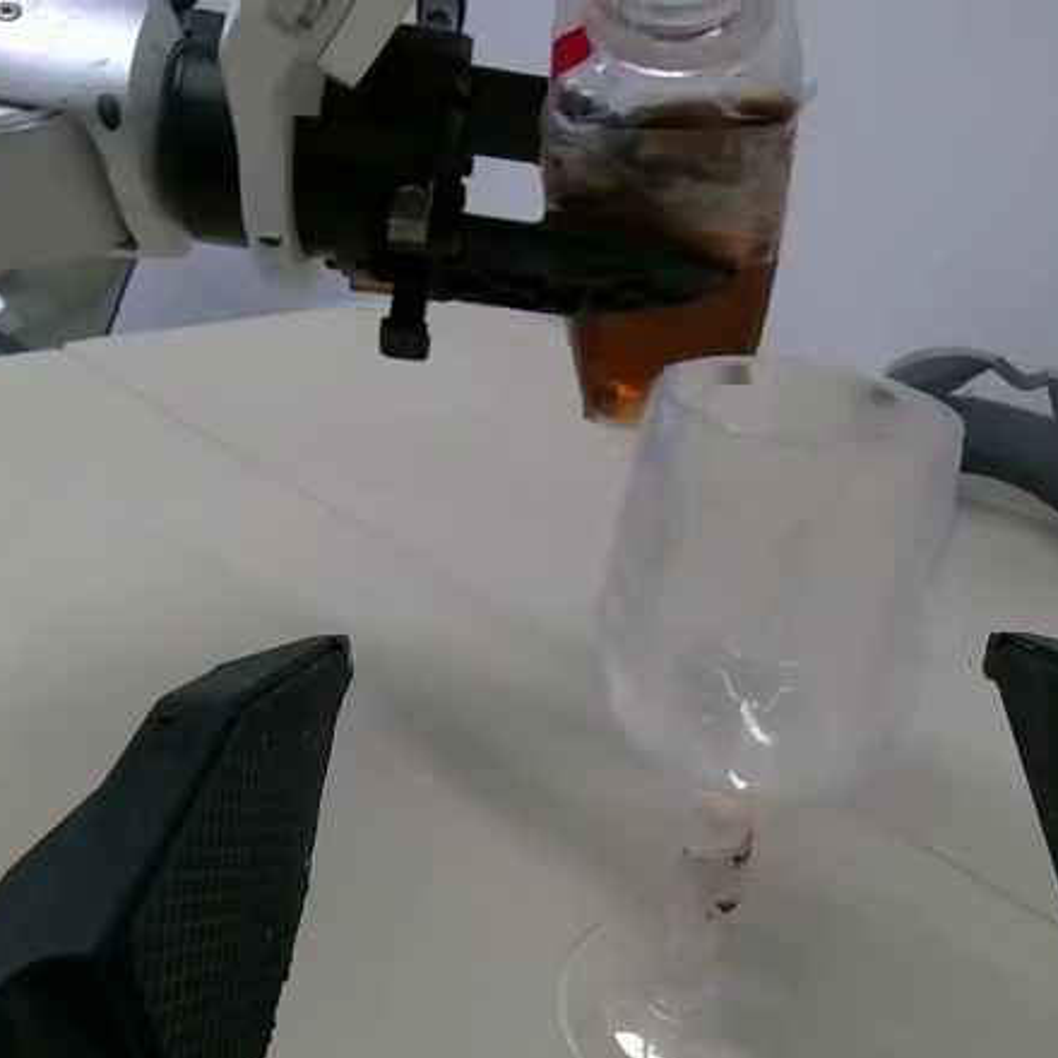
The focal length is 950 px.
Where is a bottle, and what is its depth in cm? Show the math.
Position in the image: (669, 183)
Edges: (547, 211), (785, 211)
Span in pixels = 785 − 547 = 238 px
Real span ≈ 5.7 cm
Depth = focal length × real span ÷ span in pixels = 950 × 5.7 ÷ 238 = 22.8 cm
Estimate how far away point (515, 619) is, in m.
0.413
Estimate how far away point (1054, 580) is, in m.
0.498
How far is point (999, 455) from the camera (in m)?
0.547
